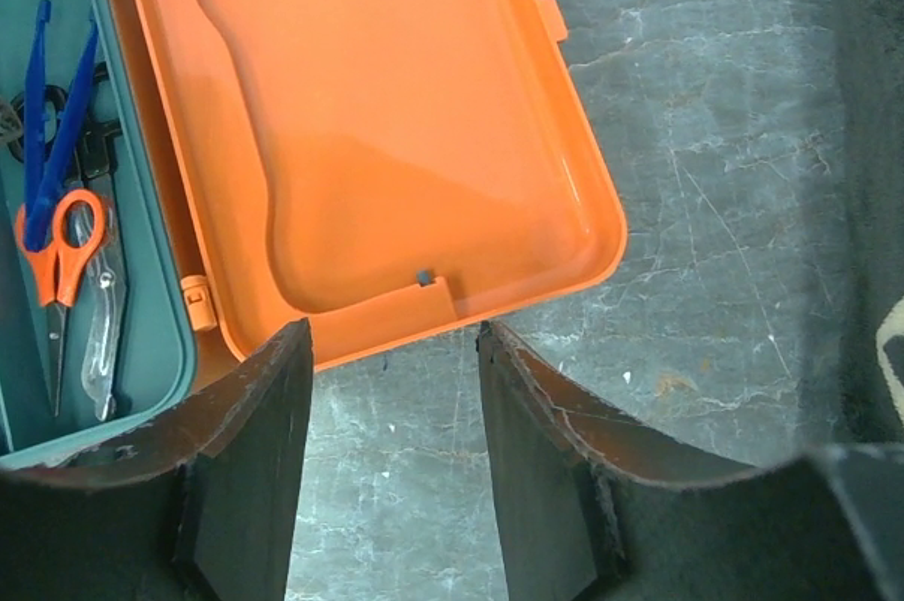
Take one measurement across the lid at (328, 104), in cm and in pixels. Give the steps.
Actual size ~ 15.8 cm
Edges: (173, 148), (558, 41)
Apparent size = sqrt((558 - 173)**2 + (148 - 41)**2) = 400 px
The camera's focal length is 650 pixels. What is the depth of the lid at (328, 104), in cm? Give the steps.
Depth = focal length * actual size / apparent size = 650 * 15.8 / 400 = 25.7 cm
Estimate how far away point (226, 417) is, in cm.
8.8
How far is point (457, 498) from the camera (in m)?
0.331
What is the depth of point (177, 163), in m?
0.250
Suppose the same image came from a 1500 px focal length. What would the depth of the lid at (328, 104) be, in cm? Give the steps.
Depth = focal length * actual size / apparent size = 1500 * 15.8 / 400 = 59.2 cm
